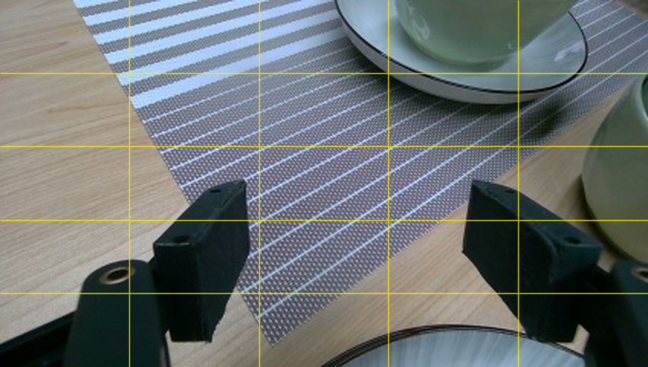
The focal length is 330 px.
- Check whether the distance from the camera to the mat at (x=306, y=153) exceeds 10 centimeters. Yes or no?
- yes
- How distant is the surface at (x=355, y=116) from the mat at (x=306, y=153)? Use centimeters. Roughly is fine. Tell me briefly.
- It comes to 4 centimeters.
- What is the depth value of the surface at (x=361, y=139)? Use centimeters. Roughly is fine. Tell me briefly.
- 20 centimeters, roughly.
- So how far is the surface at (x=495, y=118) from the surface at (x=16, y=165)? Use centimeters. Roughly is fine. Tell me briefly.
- roughly 28 centimeters
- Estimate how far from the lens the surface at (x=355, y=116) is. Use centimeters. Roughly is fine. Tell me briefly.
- About 21 centimeters.
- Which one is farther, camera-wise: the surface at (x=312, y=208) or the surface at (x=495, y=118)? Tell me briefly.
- Farther: the surface at (x=495, y=118)
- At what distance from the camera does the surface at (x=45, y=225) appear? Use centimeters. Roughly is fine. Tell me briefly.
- Its depth is about 15 centimeters.
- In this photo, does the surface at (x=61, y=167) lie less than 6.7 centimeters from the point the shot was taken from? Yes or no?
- no
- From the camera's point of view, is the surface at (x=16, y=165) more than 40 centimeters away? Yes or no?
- no
